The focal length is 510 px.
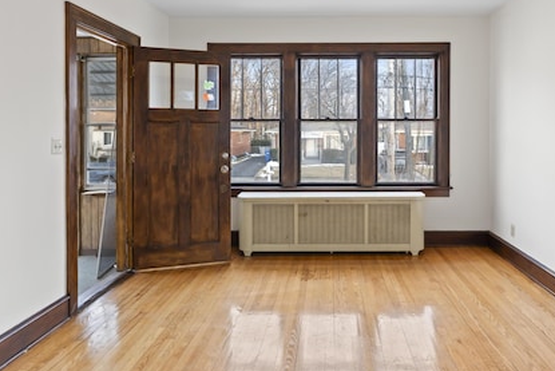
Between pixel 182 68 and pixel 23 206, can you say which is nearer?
pixel 23 206

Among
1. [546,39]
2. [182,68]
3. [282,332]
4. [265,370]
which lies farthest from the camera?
[182,68]

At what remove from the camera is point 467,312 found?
11.8 ft

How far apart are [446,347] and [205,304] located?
5.95 feet

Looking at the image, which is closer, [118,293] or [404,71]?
[118,293]

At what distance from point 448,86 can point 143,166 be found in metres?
3.37

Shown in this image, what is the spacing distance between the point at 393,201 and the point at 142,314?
2.73m

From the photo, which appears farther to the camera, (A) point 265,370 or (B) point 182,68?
(B) point 182,68

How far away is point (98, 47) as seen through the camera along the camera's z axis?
553cm

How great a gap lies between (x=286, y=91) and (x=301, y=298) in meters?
2.60

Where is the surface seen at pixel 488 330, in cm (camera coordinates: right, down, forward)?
(138, 94, 325)

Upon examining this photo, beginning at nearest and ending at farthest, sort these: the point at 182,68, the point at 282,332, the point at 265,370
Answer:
the point at 265,370
the point at 282,332
the point at 182,68

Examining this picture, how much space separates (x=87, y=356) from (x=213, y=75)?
2.96 m

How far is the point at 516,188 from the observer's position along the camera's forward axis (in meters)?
4.77

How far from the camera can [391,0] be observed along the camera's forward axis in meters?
4.85

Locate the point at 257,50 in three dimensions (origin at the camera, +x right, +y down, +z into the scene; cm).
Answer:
(-22, -153, 572)

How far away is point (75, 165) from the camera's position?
384cm

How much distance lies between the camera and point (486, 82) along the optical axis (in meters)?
5.50

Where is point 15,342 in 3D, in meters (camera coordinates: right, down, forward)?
(-1.50, 0.90, 3.16)

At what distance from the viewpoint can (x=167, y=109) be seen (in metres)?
4.90

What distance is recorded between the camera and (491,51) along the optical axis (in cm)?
540

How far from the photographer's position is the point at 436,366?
278 centimetres

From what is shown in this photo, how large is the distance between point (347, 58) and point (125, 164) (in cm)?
267
